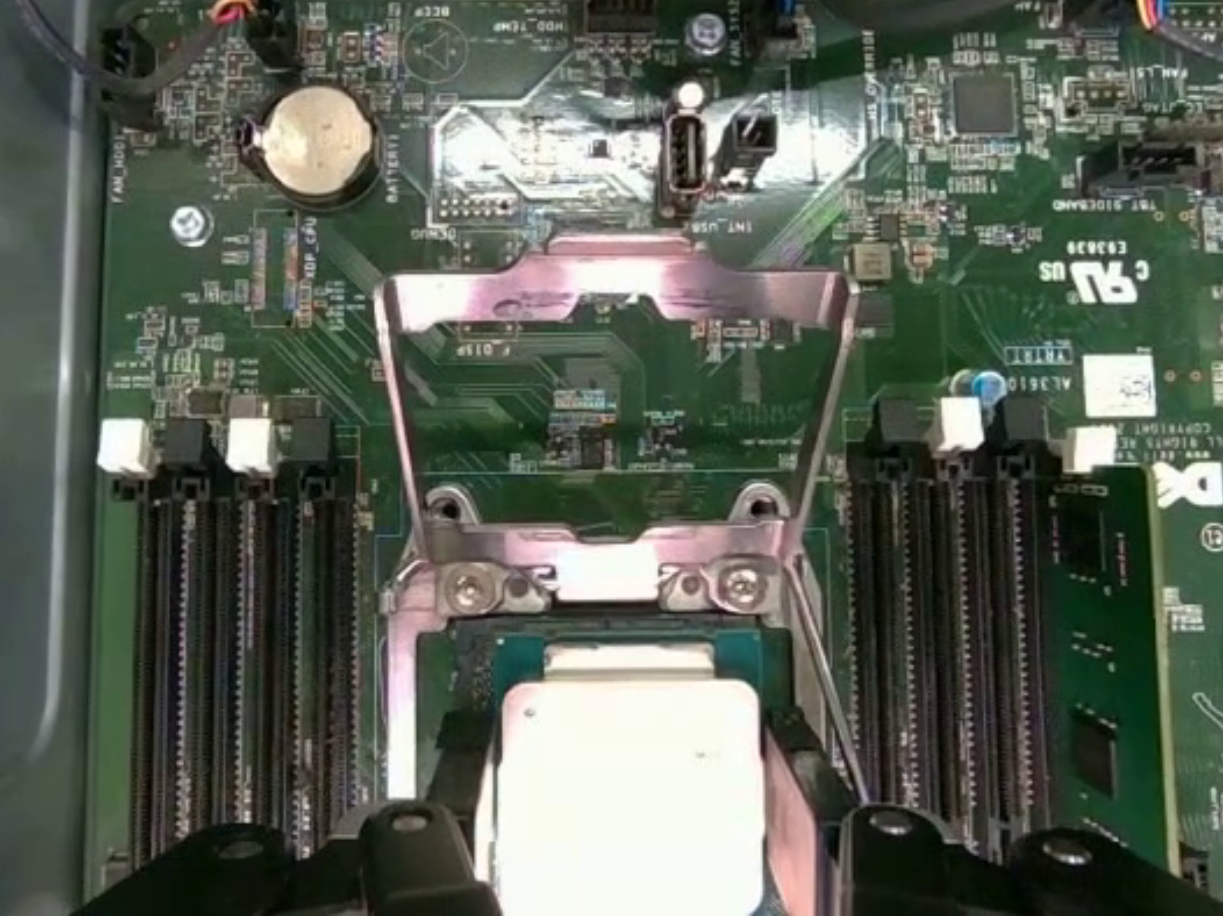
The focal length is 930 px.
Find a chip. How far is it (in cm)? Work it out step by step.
Pixel: (984, 101)
Opposite edges: (952, 104), (1014, 104)
Span in the image = 1014 - 952 = 62 px
True span ≈ 1.2 cm
Depth = focal length × true span / span in the image = 930 × 1.2 / 62 = 18.0 cm
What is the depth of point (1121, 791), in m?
0.138
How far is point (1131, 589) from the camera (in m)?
0.136
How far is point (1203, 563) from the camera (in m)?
0.164
